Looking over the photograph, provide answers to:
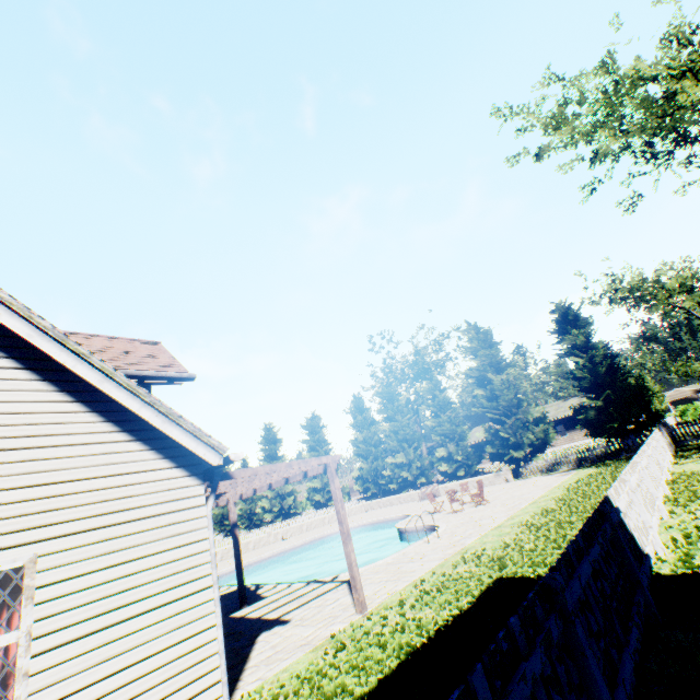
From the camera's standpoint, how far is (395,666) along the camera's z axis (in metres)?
4.52

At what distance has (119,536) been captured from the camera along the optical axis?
15.9ft

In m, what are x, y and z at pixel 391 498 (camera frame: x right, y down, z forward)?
(3.82, 13.80, 32.59)

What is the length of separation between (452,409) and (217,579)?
97.1 ft

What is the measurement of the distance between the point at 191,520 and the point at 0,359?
3501 millimetres

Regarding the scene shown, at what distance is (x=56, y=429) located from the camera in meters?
4.85

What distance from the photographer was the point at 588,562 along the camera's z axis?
11.9ft

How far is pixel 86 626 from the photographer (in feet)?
14.0

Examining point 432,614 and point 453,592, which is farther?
point 453,592

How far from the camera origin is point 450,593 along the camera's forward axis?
6934 millimetres

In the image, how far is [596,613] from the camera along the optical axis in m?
3.33

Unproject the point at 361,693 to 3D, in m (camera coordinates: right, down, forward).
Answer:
(0.14, 4.14, 4.21)

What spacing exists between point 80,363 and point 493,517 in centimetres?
1424

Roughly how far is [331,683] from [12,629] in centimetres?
392

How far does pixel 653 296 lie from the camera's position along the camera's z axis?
37719mm

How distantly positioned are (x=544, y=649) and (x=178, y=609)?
15.8 feet

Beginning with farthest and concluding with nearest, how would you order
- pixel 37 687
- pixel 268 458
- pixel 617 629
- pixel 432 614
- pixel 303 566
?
pixel 268 458, pixel 303 566, pixel 432 614, pixel 37 687, pixel 617 629

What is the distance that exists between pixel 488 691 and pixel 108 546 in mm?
4948

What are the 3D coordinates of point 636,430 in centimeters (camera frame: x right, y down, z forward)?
(2002, 563, 2450)

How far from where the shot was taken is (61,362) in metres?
4.88

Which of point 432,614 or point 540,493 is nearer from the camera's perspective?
point 432,614

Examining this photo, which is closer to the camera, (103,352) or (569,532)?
(103,352)

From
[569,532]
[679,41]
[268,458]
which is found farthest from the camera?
[268,458]
